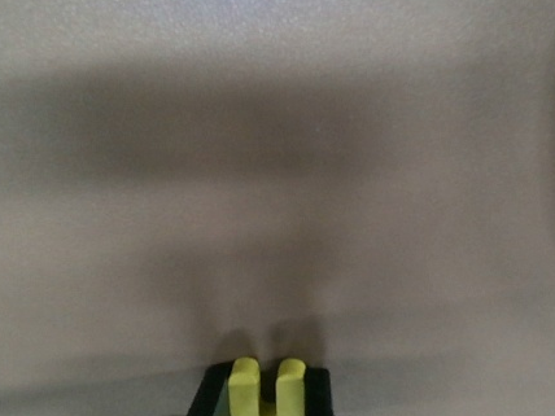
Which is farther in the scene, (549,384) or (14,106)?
(549,384)

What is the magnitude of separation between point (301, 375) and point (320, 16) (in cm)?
10.1

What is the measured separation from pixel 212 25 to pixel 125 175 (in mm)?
45

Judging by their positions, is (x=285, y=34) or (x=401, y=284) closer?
(x=285, y=34)

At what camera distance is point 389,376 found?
0.159 m

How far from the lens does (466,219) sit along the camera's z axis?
142 mm

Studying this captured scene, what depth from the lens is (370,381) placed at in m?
0.159

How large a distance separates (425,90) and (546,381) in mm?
107

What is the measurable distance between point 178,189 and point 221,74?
33 millimetres

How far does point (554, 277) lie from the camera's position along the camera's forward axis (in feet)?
0.488

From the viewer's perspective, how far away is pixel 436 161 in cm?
13.7

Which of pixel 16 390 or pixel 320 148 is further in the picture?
pixel 16 390

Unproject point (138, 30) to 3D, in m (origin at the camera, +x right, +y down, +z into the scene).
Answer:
(-0.034, -0.043, 0.124)

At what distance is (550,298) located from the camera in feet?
0.496

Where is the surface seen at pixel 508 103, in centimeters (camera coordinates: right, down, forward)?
(6.2, -2.8, 13.2)

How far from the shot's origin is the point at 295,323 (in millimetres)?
152

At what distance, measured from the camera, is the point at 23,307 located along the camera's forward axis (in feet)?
0.481

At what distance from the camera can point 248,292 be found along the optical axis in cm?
14.8

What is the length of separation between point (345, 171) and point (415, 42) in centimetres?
3.8

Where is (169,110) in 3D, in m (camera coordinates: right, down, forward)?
(-0.028, -0.025, 0.131)

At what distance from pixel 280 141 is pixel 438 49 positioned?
47 mm
